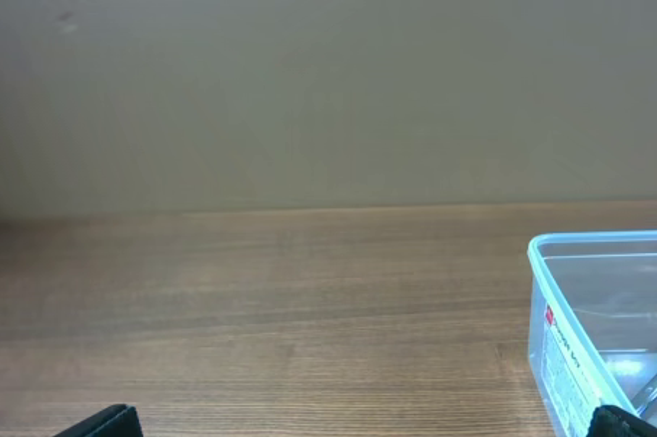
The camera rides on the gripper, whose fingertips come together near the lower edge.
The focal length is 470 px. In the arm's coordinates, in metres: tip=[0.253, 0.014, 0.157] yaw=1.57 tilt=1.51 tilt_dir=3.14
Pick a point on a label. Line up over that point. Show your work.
Label: pixel (572, 388)
Where the gripper would land: below the image
Offset right in the image: about 0.107 m
Offset up in the image: about 0.119 m
Image right, in the arm's axes = (cos(yaw), sin(yaw)) = (cos(1.57), sin(1.57)) = (0.001, 1.000)
Image up, in the arm's axes = (-sin(yaw), cos(yaw)) = (-1.000, 0.001)
Move = offset right * image right + offset up * image up = 0.107 * (0.001, 1.000) + 0.119 * (-1.000, 0.001) = (-0.119, 0.107) m
Goal = tip + move = (0.253, 0.014) + (-0.119, 0.107) = (0.134, 0.121) m
Distance to move = sqrt((-0.119)^2 + 0.107^2) = 0.160 m
Lined up before moving (within 0.02 m)? 0.160 >= 0.02, so no
